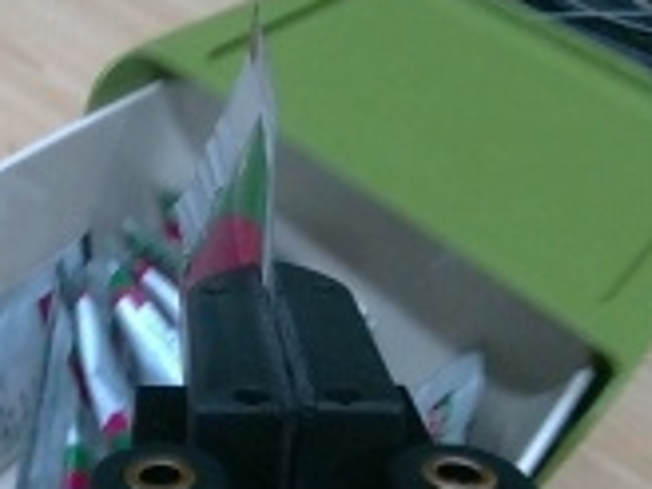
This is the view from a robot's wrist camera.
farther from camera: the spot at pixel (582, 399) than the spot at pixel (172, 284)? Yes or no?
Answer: no
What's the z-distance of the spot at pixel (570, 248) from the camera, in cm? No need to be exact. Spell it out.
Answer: twenty-one centimetres
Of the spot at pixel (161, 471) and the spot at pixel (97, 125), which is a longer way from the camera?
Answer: the spot at pixel (97, 125)
